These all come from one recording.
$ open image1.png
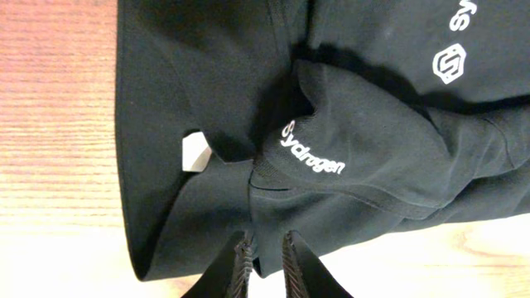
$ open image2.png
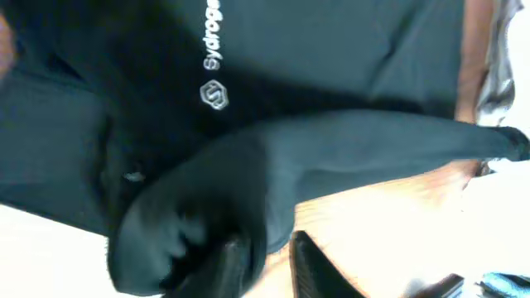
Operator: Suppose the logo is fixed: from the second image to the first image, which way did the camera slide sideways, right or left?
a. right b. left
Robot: b.
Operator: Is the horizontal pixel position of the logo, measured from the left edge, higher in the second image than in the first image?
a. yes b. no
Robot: b.
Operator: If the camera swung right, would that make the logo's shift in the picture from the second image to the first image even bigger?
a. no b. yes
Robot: a.
